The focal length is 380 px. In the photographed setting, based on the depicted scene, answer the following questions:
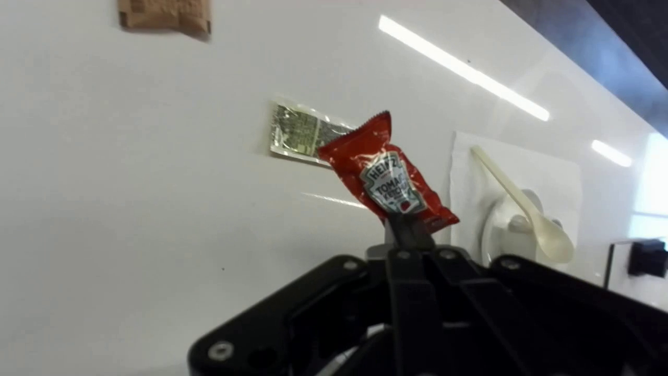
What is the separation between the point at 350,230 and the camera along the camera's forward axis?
1.012 ft

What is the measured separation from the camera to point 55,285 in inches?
7.94

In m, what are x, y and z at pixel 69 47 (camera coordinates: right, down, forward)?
(-0.136, -0.073, 0.195)

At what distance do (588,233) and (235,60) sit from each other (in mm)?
545

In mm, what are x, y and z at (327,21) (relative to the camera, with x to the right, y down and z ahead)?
(-7, -121, 276)

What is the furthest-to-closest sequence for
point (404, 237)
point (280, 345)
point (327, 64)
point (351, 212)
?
point (351, 212) > point (327, 64) > point (404, 237) > point (280, 345)

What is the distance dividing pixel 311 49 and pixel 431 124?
13.4 cm

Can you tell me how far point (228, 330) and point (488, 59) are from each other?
1.224 feet

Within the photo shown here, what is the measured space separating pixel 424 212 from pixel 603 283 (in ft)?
1.945

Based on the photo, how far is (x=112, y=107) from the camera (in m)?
0.208

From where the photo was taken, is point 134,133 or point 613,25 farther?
point 613,25

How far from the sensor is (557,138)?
0.472 m

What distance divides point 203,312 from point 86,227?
0.085 metres

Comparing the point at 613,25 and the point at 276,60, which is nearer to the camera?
the point at 276,60

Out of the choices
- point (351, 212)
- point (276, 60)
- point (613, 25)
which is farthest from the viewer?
point (613, 25)

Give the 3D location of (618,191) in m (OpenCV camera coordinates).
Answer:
(0.434, 0.003, 0.592)

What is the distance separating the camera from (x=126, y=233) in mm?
219

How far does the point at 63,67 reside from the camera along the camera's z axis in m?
0.195

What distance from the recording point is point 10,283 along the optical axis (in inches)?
7.54

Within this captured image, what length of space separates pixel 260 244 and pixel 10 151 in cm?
14.3

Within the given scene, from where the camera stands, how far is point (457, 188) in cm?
37.8

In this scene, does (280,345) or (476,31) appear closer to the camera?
(280,345)

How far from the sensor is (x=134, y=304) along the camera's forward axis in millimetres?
223
